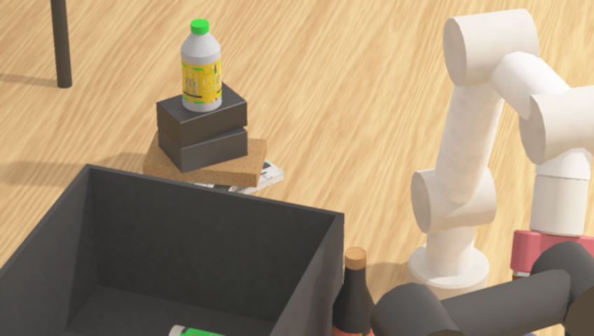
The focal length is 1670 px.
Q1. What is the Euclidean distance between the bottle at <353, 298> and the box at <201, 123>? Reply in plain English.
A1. approx 0.55 metres

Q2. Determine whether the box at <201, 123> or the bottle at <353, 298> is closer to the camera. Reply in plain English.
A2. The nearer one is the bottle.

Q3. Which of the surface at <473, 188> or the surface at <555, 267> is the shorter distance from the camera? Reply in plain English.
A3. The surface at <555, 267> is in front.

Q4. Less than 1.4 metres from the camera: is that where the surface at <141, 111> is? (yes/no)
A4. no

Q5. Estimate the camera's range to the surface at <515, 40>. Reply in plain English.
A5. About 2.23 metres.

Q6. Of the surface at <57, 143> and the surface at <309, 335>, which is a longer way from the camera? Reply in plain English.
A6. I'd go with the surface at <57, 143>.

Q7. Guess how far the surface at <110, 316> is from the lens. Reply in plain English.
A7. The depth is 2.52 metres.

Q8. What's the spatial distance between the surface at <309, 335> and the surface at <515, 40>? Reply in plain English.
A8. Approximately 0.49 metres.

